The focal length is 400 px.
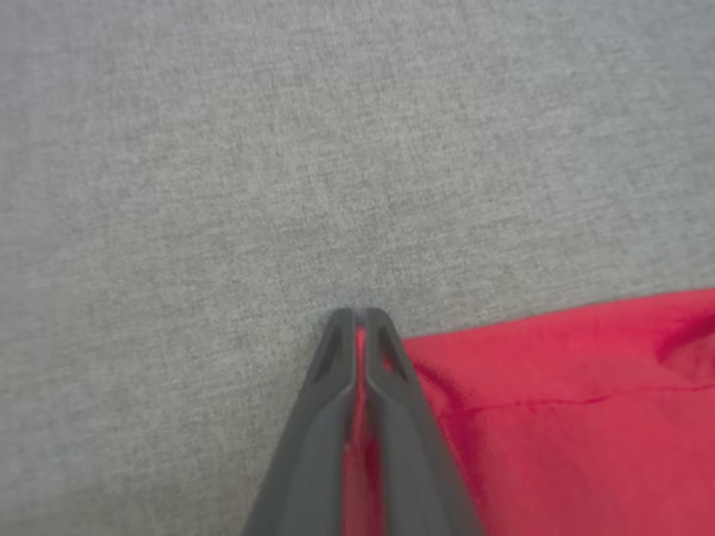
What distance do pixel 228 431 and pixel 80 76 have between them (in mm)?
102

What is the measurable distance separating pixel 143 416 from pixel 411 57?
0.377 ft

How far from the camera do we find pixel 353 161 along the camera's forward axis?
10.4 cm

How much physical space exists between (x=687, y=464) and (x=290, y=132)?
0.134 meters

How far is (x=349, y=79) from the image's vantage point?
0.110 m

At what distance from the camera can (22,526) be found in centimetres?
8.3

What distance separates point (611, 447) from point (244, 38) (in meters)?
0.147

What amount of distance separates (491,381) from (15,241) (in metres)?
0.121

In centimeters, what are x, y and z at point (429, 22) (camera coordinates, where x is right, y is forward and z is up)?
(2.1, 11.6, 7.3)

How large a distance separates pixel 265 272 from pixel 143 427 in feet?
0.142

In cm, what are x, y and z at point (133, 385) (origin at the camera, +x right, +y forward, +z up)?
(-5.0, 9.0, -2.7)

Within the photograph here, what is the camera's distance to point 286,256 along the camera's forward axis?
0.321 feet

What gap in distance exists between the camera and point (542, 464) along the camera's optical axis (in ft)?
0.318

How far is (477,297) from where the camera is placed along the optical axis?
9.8 cm

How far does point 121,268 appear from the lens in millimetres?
96

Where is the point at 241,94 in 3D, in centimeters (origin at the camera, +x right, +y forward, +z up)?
(-3.2, 10.7, 4.7)

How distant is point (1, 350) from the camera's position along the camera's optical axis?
90 mm

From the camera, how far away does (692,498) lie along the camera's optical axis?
0.096 m

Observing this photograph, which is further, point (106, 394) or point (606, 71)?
point (606, 71)
